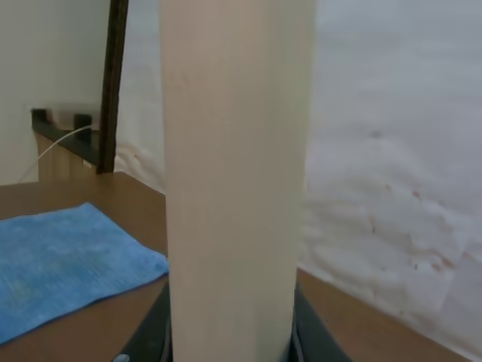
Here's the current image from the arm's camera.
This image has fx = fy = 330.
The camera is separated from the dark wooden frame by 35 inches.
